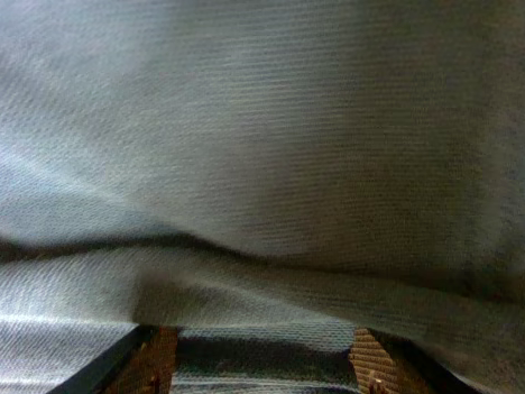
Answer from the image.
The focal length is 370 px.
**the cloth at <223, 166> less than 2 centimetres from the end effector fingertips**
No

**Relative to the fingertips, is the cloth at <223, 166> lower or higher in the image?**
Higher

